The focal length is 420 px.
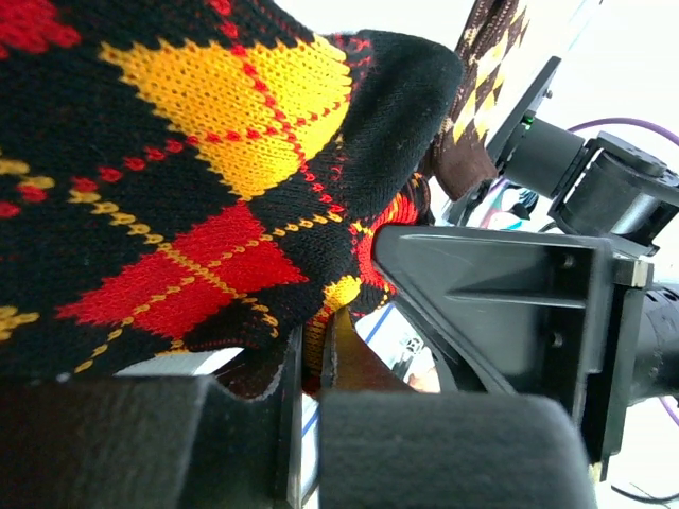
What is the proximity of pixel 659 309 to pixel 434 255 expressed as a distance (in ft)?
0.39

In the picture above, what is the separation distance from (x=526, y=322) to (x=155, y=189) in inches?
5.68

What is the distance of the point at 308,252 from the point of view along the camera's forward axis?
4.22 inches

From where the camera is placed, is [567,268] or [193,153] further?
[567,268]

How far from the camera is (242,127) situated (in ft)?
0.23

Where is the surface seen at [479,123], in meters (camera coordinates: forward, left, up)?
(0.236, -0.081, 0.076)

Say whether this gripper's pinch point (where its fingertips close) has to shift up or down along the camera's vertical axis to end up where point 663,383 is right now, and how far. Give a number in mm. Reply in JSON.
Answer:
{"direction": "down", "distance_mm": 38}

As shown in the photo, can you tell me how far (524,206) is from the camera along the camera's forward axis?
2.352 feet

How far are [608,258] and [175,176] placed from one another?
0.15m

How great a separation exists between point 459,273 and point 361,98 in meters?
0.07

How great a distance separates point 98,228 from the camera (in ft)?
0.19

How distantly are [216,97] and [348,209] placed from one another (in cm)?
5.3

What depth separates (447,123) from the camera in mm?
190

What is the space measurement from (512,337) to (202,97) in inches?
5.64

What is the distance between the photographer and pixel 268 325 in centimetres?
10.6

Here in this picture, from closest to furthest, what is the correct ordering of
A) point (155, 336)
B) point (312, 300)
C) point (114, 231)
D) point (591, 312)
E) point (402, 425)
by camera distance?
point (402, 425), point (114, 231), point (155, 336), point (312, 300), point (591, 312)

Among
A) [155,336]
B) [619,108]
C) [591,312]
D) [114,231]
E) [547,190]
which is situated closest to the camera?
[114,231]

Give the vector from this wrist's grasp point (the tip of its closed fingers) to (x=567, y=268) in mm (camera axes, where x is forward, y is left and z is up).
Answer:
(6, -92, 13)

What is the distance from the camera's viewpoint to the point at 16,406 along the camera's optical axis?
33 mm

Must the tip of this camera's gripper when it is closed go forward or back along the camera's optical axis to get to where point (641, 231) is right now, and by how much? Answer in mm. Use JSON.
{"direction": "forward", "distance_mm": 198}

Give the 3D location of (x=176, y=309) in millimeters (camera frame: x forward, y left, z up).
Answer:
(84, 33, -11)

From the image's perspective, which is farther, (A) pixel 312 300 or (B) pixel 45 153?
(A) pixel 312 300

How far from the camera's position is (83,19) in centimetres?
4.5

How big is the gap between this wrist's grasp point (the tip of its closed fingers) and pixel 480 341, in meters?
0.06

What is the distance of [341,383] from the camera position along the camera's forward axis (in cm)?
7.5

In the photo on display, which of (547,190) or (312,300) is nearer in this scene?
(312,300)

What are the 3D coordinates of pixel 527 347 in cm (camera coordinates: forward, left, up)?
(16.2, -7.4, -3.5)
